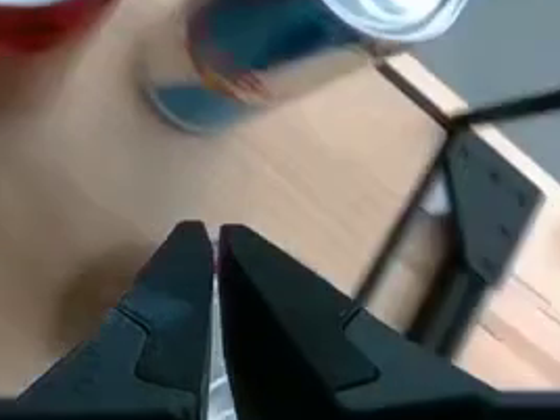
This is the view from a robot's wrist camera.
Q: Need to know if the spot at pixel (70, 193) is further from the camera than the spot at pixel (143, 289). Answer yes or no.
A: Yes
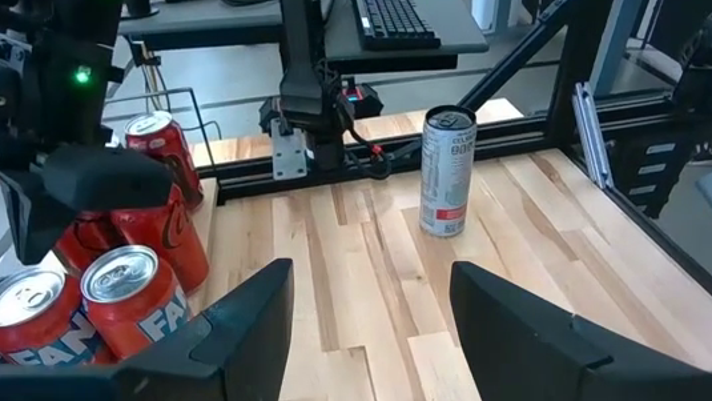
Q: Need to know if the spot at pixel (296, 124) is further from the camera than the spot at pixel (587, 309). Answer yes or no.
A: Yes
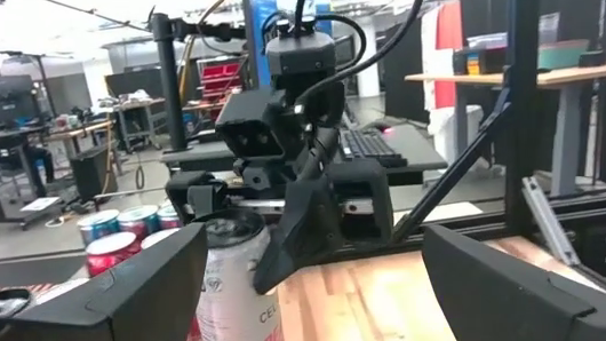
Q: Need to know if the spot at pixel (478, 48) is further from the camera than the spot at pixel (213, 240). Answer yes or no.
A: Yes
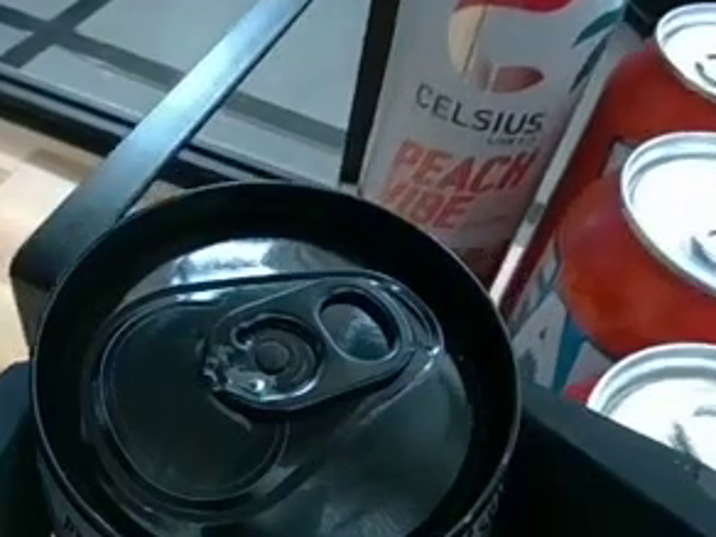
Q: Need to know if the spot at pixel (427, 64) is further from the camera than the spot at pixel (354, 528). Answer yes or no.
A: Yes
